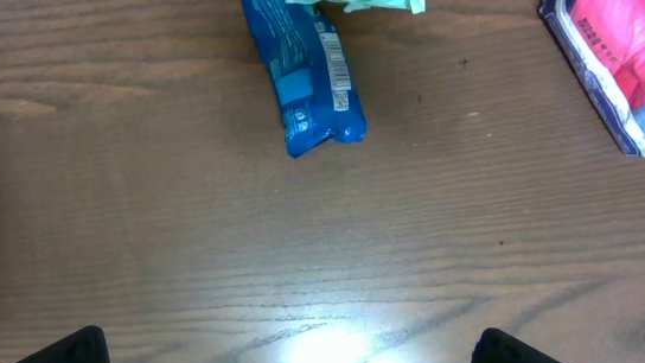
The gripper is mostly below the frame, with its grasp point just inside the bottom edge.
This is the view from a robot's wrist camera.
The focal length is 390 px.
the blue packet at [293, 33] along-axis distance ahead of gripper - 0.187 meters
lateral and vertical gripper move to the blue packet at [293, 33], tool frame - right by 0.004 meters, then up by 0.068 meters
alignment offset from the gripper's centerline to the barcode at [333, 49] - right by 0.028 meters, then up by 0.060 meters
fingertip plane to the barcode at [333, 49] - 0.182 meters
